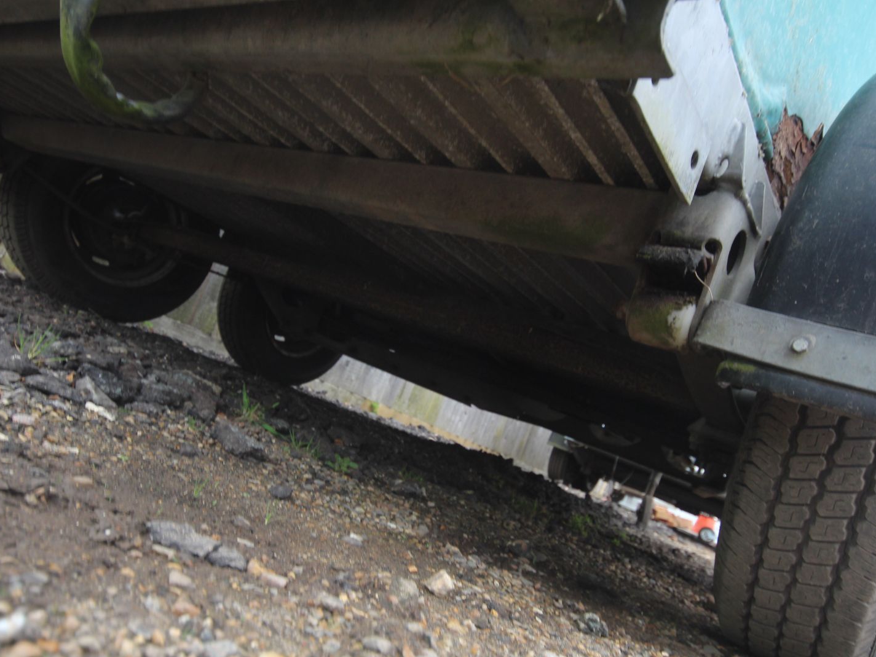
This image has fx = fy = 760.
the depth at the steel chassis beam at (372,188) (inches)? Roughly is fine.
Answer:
around 49 in
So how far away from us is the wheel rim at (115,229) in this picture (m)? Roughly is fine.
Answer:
around 2.08 m
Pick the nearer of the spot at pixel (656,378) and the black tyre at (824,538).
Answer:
the black tyre at (824,538)
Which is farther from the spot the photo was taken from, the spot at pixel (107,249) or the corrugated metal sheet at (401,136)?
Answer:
the spot at pixel (107,249)
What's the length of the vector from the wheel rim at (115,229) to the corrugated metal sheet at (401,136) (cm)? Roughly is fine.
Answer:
around 122 cm
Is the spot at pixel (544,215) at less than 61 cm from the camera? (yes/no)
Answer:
no
